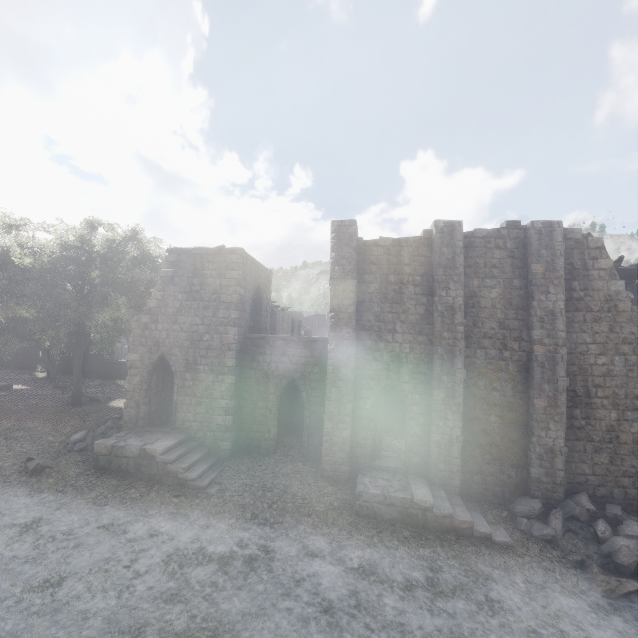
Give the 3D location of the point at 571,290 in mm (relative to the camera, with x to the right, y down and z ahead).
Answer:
(11493, -1292, 14508)

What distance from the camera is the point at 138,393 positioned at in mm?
17000

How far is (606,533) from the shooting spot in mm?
11883

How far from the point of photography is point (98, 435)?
54.8ft

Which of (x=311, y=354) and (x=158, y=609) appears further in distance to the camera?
(x=311, y=354)

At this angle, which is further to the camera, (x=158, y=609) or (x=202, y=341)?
(x=202, y=341)

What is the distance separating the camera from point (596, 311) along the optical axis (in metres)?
14.3

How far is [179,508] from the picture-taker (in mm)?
12750

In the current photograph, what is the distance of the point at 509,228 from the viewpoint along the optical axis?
1503 centimetres

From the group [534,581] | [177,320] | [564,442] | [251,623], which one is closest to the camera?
[251,623]

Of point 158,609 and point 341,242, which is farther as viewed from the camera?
point 341,242

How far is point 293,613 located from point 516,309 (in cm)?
1447

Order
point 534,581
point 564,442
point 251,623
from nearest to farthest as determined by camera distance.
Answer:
point 251,623
point 534,581
point 564,442

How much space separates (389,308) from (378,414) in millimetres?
5301

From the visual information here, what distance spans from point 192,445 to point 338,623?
9.81 m

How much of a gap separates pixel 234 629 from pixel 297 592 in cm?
204

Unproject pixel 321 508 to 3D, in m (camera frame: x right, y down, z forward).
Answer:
(0.10, 7.98, 13.40)

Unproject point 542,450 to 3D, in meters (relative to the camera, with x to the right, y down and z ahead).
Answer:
(9.76, 5.72, 13.91)

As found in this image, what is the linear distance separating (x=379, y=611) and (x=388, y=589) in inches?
33.1

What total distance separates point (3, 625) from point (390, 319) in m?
15.8

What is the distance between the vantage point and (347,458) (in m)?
15.2

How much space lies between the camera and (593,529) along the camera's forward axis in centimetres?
1252

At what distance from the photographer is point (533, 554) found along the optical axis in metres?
11.8
